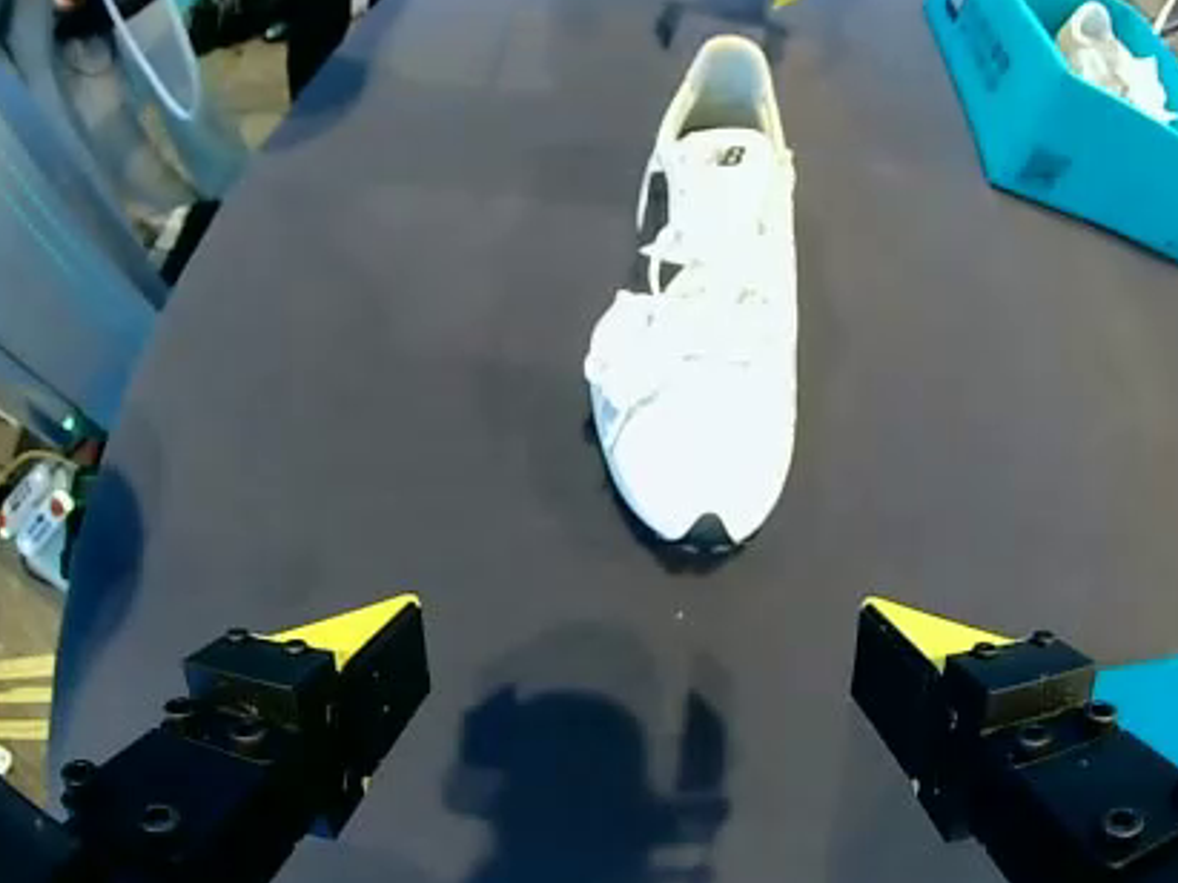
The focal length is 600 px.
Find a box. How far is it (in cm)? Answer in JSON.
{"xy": [1064, 144], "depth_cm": 39.0}
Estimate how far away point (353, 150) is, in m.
0.420
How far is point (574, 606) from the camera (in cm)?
29.1
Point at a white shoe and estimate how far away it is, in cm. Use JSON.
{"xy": [689, 365], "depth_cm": 27.3}
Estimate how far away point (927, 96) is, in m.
0.509
